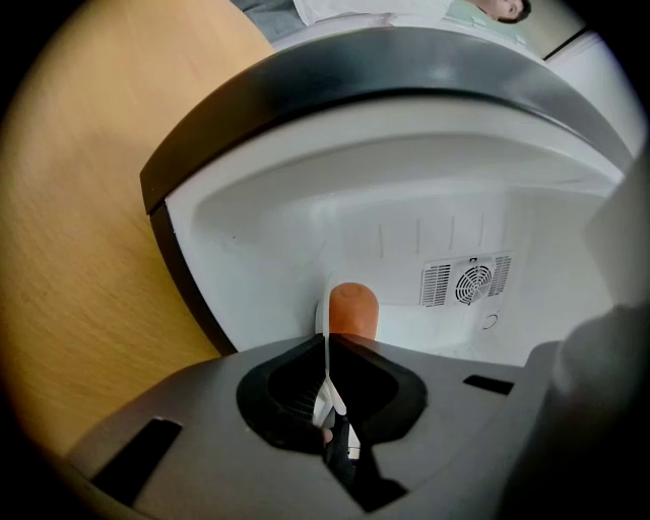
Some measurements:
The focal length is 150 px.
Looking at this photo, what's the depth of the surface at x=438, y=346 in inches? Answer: Approx. 11.6 inches
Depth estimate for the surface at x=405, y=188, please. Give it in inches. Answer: Approx. 7.5 inches
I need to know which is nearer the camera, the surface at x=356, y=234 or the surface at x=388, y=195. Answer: The surface at x=388, y=195
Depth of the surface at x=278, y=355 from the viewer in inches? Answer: Approx. 2.9 inches
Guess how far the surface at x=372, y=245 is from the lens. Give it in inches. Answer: Approx. 9.6 inches
